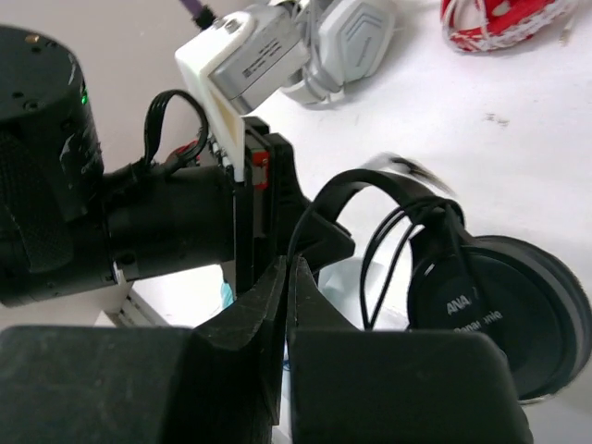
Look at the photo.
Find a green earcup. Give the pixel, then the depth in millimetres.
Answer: not in frame
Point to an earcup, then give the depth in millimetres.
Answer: (526, 288), 132 mm
